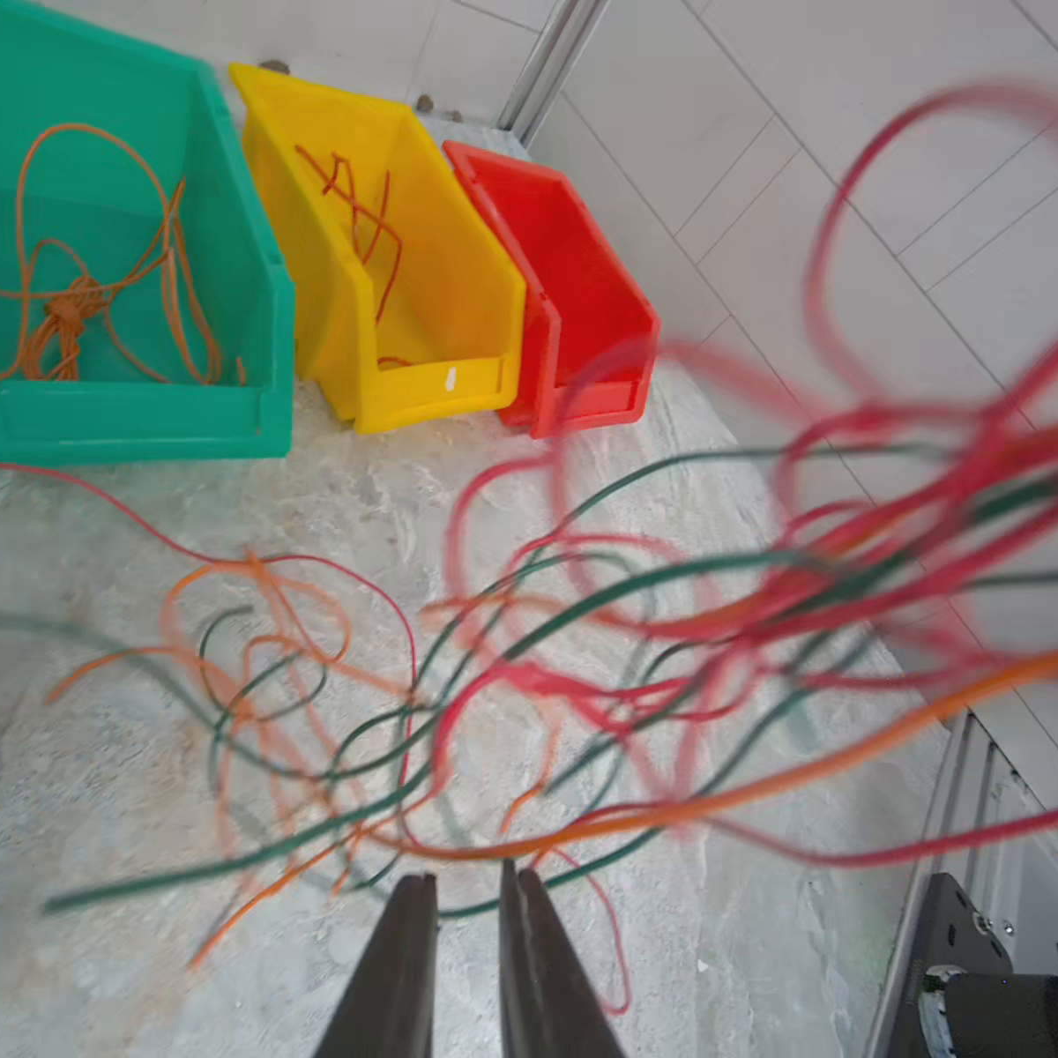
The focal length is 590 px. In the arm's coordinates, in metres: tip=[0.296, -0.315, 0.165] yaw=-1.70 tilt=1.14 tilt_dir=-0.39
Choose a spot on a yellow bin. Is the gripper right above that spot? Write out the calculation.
Yellow bin: pixel (316, 130)
Spot straight below the gripper: (258, 945)
Gap right in the picture ≈ -0.056 m, ignoring height (the point only appears right of the landing spot because of the viewpoint)
Gap up in the picture ≈ 0.364 m
Picture right, in the arm's axes = (cos(yaw), sin(yaw)) = (cos(-1.70), sin(-1.70)) = (-0.129, -0.992)
Picture up, in the arm's axes = (-sin(yaw), cos(yaw)) = (0.992, -0.129)
Move = gap right × picture right + gap up × picture up = -0.056 × (-0.129, -0.992) + 0.364 × (0.992, -0.129) = (0.368, 0.009) m
Goal = tip + move = (0.296, -0.315) + (0.368, 0.009) = (0.664, -0.306) m
Length of the move = √(0.368² + 0.009²) = 0.368 m
Lined up (within 0.02 m)? 0.368 ≥ 0.02, so no
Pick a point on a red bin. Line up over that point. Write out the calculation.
Red bin: pixel (587, 306)
Spot straight below the gripper: (258, 945)
Gap right in the picture ≈ 0.151 m
Gap up in the picture ≈ 0.377 m
Picture right, in the arm's axes = (cos(yaw), sin(yaw)) = (cos(-1.70), sin(-1.70)) = (-0.129, -0.992)
Picture up, in the arm's axes = (-sin(yaw), cos(yaw)) = (0.992, -0.129)
Move = gap right × picture right + gap up × picture up = 0.151 × (-0.129, -0.992) + 0.377 × (0.992, -0.129) = (0.355, -0.198) m
Goal = tip + move = (0.296, -0.315) + (0.355, -0.198) = (0.651, -0.513) m
Length of the move = √(0.355² + (-0.198)²) = 0.406 m
Lined up to begin with (within 0.02 m)? 0.406 ≥ 0.02, so no
